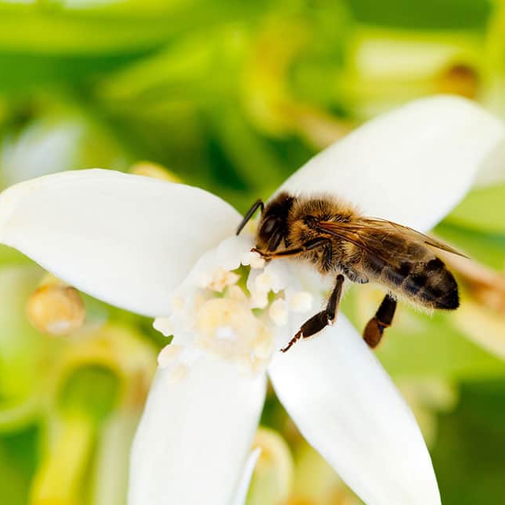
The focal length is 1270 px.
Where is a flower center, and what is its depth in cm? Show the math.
Location: (234, 308)
Edge pixels: (160, 353), (306, 272)
Size in the image = √((306 - 160)² + (353 - 272)²) = 167 px
True size ≈ 1.0 cm
Depth = focal length · true size / size in the image = 1270 · 1.0 / 167 = 7.6 cm
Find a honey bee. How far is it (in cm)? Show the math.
Location: (354, 257)
Edge pixels: (246, 213), (457, 297)
Size in the image = √((457 - 246)² + (297 - 213)²) = 227 px
True size ≈ 1.4 cm
Depth = focal length · true size / size in the image = 1270 · 1.4 / 227 = 7.8 cm
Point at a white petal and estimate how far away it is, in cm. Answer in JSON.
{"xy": [113, 231], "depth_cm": 7.3}
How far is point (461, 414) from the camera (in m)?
0.105
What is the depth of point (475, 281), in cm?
8.6
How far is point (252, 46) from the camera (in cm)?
9.3
